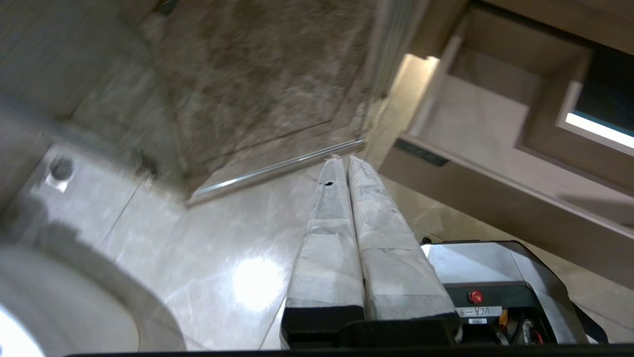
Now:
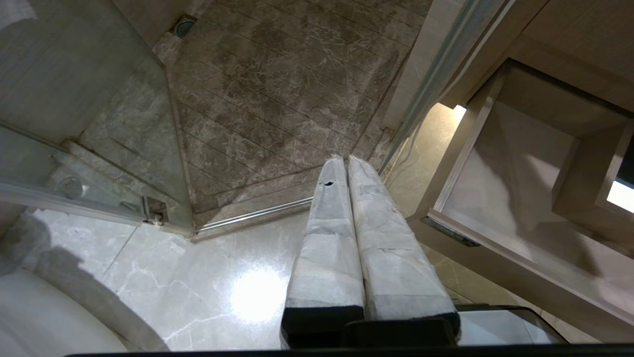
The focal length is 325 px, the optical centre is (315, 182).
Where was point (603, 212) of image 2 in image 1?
[565, 135]
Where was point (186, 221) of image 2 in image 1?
[178, 188]
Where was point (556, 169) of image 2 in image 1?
[525, 107]
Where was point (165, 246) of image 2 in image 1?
[160, 213]
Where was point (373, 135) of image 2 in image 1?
[355, 97]
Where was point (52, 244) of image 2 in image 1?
[50, 218]
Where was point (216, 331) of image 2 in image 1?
[213, 291]
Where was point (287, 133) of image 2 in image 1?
[272, 100]
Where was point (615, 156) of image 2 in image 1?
[573, 82]
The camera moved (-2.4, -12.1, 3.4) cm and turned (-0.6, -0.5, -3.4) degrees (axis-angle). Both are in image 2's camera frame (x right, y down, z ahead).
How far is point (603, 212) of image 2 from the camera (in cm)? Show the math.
In image 1: (565, 135)
Lens distortion: small
With the camera's turn undone = (565, 135) rotated by (0.6, 0.5, 3.4) degrees = (572, 146)
Parallax in y = 146 - 212 = -66 px
Pixels from centre = 146 - 182 = -36 px
Depth = (focal length * move down - pixels from centre * move ahead) / parallax = (325 * (-12.1) - (-36) * 3.4) / (-66) = (-3932.5 - (-122.4)) / (-66) = -3810.1 / (-66) = 57.7 cm
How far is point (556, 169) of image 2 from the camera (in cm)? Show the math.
In image 1: (525, 107)
Lens distortion: small
With the camera's turn undone = (525, 107) rotated by (0.6, 0.5, 3.4) degrees = (534, 116)
Parallax in y = 116 - 169 = -53 px
Pixels from centre = 116 - 182 = -66 px
Depth = (focal length * move down - pixels from centre * move ahead) / parallax = (325 * (-12.1) - (-66) * 3.4) / (-53) = (-3932.5 - (-224.4)) / (-53) = -3708.1 / (-53) = 70.0 cm
